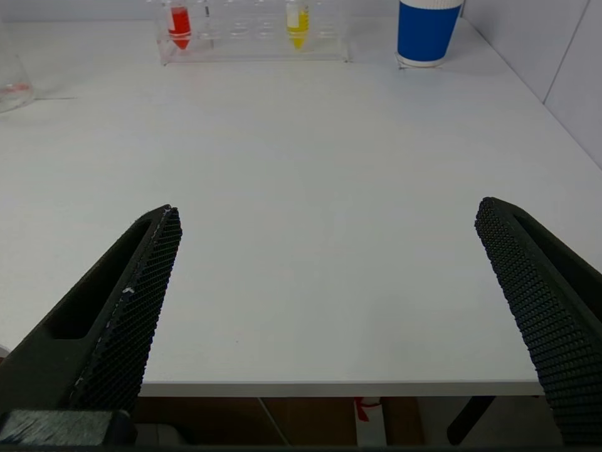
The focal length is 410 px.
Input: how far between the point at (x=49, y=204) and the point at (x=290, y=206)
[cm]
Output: approx 19.2 cm
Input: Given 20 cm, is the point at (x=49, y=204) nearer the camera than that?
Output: no
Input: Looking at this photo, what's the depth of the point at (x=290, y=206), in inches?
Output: 12.4 in.
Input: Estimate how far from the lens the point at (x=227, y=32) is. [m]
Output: Maybe 0.576 m.
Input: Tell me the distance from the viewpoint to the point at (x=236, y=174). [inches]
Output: I'd estimate 13.7 in.
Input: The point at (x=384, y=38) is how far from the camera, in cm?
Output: Around 57.2 cm.
